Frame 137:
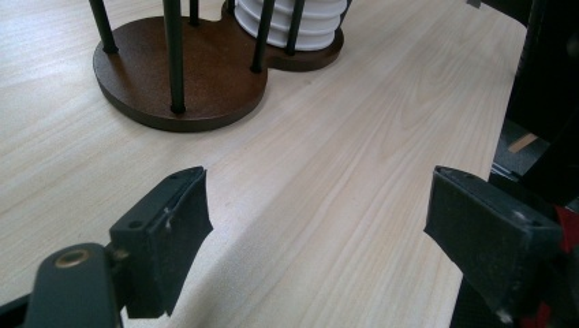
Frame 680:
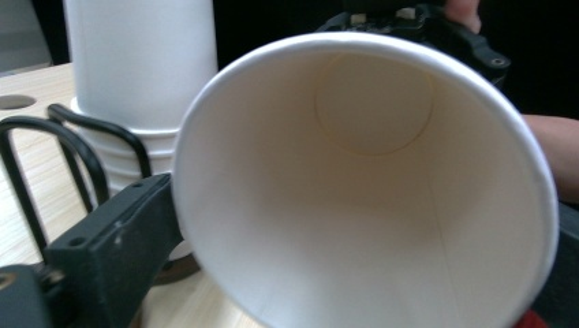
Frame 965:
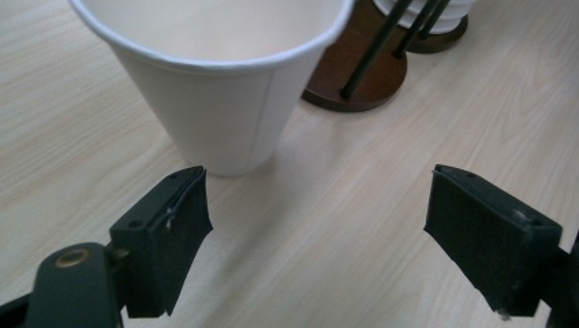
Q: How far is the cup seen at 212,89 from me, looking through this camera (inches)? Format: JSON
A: {"estimate_in": 3.6}
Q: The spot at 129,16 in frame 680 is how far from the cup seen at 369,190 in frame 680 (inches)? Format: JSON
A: {"estimate_in": 5.3}
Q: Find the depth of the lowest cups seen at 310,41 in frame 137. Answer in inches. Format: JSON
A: {"estimate_in": 9.0}
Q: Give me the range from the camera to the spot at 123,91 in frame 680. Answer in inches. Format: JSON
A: {"estimate_in": 5.9}
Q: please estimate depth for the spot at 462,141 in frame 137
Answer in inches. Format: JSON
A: {"estimate_in": 9.4}
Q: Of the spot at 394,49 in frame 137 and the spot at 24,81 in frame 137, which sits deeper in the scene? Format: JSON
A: {"estimate": "spot at 394,49 in frame 137"}
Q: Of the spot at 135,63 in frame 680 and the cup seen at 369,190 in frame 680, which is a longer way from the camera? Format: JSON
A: {"estimate": "spot at 135,63 in frame 680"}
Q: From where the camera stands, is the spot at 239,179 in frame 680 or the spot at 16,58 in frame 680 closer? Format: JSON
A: {"estimate": "spot at 239,179 in frame 680"}
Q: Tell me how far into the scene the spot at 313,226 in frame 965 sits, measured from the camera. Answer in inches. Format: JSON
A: {"estimate_in": 6.9}
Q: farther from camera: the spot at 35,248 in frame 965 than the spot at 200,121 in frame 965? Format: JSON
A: {"estimate": true}
